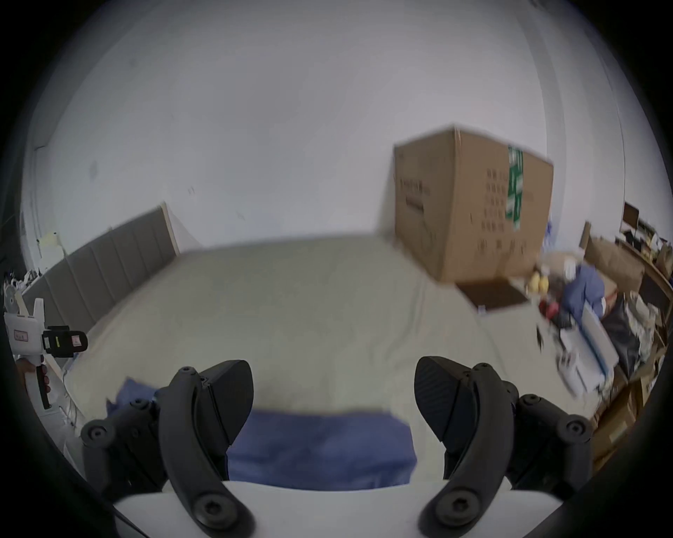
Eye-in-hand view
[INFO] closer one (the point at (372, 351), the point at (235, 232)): the point at (372, 351)
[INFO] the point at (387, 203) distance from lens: 107.8 centimeters
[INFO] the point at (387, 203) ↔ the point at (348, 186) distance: 24.0 centimeters
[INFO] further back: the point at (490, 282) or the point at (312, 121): the point at (312, 121)
